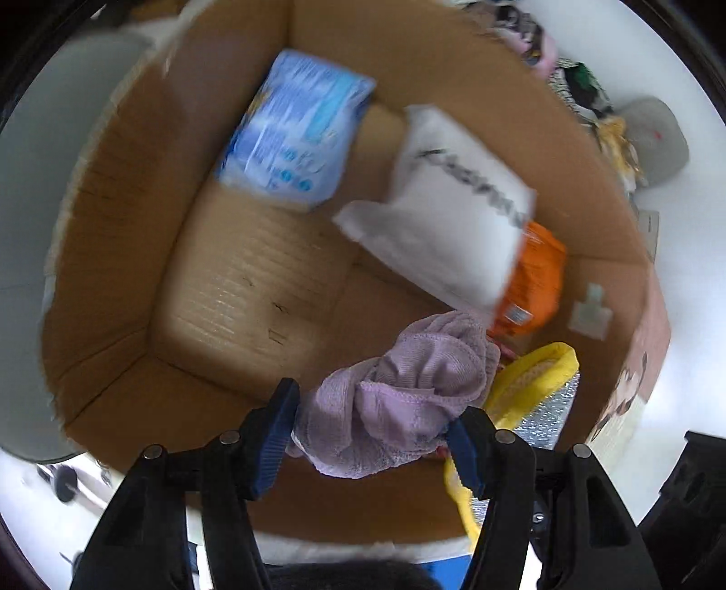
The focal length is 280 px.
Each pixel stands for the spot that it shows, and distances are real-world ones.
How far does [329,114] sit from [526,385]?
0.18 metres

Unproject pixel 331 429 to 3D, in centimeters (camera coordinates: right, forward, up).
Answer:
(-1.2, 9.3, -4.4)

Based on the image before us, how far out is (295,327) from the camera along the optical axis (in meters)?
0.19

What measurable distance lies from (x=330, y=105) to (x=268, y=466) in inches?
6.73

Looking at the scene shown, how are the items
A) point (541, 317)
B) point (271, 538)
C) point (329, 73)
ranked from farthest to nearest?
point (541, 317) > point (329, 73) > point (271, 538)

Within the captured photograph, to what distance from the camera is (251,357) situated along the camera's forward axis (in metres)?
0.18

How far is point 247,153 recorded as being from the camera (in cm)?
12.8

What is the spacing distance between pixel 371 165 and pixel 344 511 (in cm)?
21.9

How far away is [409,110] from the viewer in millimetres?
157

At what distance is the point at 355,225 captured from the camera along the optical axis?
0.518 feet

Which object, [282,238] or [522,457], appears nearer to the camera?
[522,457]

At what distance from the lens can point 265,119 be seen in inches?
4.81

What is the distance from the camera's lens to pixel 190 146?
9.8 cm

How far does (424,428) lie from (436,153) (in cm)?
14.6

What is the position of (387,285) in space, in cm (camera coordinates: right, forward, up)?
(1.6, 19.8, 1.6)

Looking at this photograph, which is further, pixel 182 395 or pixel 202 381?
pixel 202 381

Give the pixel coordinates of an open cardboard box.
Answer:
(117,254)

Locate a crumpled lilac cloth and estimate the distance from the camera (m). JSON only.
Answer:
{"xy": [399, 404], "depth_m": 0.091}

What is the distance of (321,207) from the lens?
175 mm
